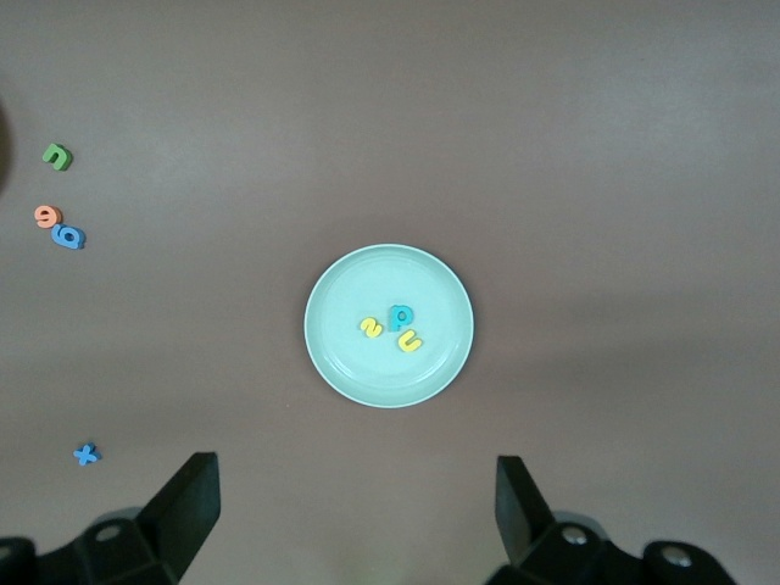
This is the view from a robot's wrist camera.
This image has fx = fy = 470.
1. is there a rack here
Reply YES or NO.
NO
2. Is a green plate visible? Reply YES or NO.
YES
